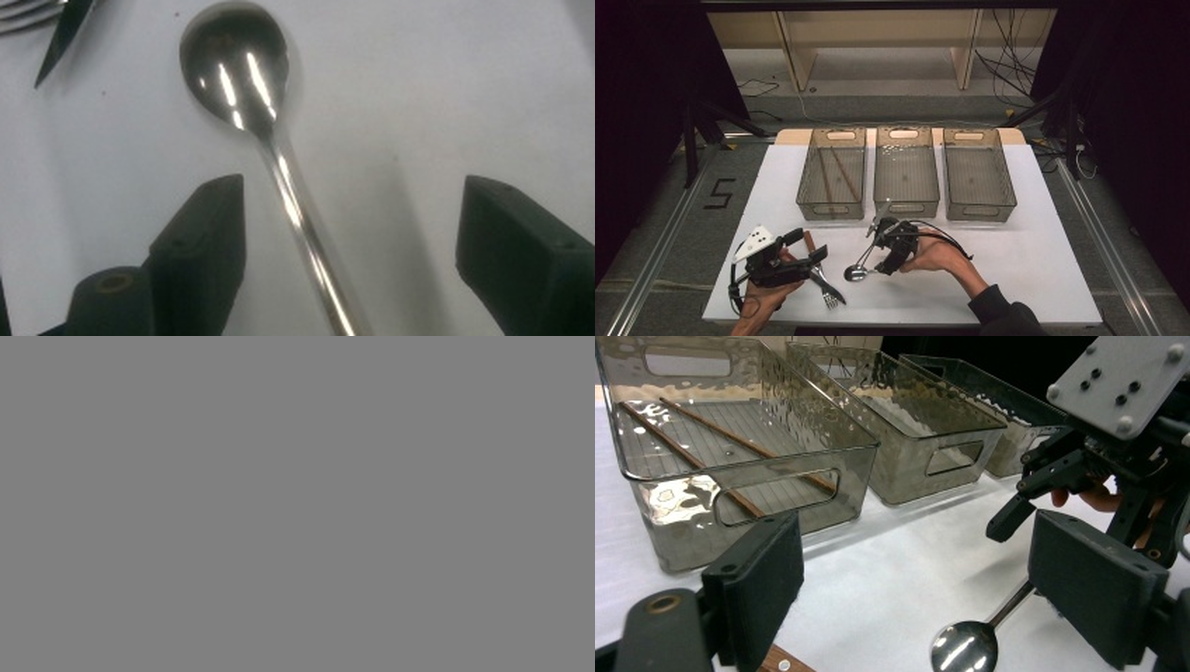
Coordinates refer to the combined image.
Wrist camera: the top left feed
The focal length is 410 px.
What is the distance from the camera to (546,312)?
0.219ft

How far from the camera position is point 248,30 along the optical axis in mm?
147

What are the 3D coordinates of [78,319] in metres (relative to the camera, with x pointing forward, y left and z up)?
(0.058, 0.030, -0.021)

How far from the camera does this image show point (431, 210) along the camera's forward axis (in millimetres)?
135

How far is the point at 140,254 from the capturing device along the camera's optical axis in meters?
0.142

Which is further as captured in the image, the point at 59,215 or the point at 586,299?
the point at 59,215

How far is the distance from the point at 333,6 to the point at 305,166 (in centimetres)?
5.8

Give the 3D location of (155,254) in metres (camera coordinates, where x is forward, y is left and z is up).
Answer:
(0.069, 0.023, -0.014)

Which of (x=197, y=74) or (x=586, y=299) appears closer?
(x=586, y=299)

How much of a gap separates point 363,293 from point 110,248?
88 mm

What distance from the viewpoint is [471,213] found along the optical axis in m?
0.092

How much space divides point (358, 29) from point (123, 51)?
3.34 inches

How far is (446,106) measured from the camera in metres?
0.139

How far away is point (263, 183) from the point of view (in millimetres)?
141

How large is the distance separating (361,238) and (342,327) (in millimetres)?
30

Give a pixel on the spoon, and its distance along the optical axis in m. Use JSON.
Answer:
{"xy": [240, 67], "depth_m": 0.145}

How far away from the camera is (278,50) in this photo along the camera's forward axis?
14.5cm
